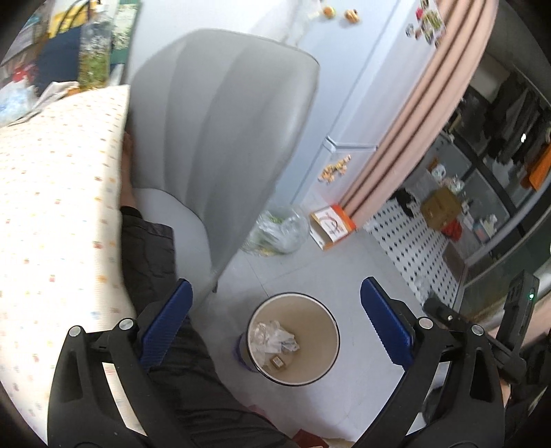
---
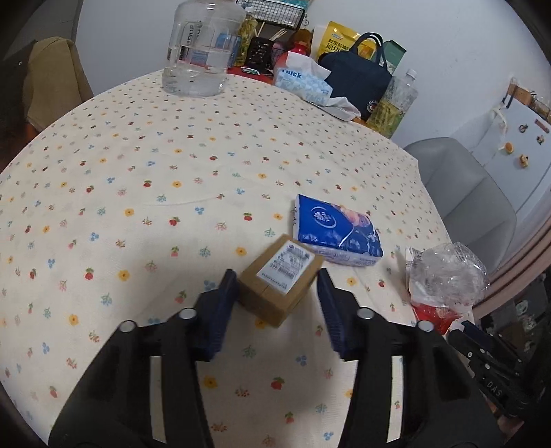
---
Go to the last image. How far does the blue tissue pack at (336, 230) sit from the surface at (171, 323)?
12.8 centimeters.
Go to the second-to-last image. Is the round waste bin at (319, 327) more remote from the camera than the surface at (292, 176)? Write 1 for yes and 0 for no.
0
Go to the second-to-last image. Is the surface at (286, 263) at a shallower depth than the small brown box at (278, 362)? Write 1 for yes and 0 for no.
0
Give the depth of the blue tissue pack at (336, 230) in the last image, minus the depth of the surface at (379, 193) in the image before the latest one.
-98.1 centimeters.
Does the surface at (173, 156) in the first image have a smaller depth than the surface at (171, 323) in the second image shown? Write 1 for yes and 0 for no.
0
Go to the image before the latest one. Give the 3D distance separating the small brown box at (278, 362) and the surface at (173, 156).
69.9 centimeters.
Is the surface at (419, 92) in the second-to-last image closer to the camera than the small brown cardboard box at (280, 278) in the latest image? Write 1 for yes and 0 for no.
0
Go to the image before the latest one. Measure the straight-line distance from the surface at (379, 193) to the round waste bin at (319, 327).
89.9 centimeters.
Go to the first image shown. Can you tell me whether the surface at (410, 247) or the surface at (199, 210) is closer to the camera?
The surface at (199, 210).
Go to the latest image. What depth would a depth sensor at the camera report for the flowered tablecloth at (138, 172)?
15.5 centimeters.
